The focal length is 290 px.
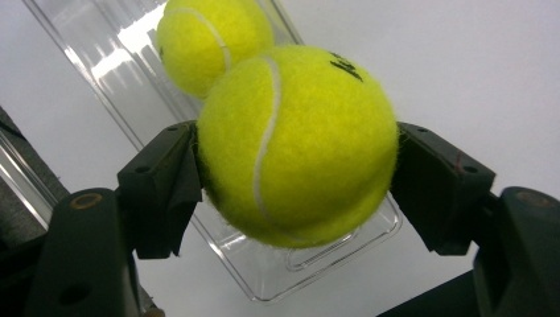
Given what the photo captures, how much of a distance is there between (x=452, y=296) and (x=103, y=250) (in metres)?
0.300

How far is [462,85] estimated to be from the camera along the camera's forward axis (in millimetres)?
218

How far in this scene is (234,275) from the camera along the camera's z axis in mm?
240

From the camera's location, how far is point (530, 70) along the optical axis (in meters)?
0.217

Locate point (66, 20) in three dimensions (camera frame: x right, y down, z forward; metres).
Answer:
(-0.149, -0.097, 0.199)

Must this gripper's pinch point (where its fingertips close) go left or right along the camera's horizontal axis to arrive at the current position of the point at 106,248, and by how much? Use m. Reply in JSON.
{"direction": "left", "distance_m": 0.037}

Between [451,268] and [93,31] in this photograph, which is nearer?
[93,31]

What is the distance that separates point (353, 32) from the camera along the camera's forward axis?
20.7 cm

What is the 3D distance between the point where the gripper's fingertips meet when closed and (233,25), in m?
0.074

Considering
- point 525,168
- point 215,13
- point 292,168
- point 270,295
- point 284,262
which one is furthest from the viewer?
point 525,168

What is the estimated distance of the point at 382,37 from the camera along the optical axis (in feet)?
0.683

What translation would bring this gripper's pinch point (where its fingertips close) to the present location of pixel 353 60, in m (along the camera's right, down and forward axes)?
(0.049, -0.068, 0.103)

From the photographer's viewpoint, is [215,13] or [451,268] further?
[451,268]

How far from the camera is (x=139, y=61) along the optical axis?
0.206 m

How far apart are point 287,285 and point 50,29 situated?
0.778 ft

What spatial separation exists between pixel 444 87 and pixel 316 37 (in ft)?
0.346

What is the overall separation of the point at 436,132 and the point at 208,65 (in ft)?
0.596

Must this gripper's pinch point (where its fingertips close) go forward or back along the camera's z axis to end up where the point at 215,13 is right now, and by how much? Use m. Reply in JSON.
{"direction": "forward", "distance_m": 0.030}

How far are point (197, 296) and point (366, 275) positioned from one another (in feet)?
0.489

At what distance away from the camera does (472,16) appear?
0.207 meters

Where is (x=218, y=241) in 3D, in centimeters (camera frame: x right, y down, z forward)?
(-5.1, 6.8, 23.9)

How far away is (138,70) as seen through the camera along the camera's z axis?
0.207 metres

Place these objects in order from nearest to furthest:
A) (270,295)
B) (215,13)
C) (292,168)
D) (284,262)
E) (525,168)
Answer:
1. (292,168)
2. (215,13)
3. (270,295)
4. (284,262)
5. (525,168)

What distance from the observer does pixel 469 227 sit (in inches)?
2.87

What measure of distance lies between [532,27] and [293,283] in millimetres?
251

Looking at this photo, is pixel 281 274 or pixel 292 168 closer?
pixel 292 168

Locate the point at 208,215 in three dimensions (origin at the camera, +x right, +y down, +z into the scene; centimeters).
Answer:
(-5.9, 4.7, 23.4)
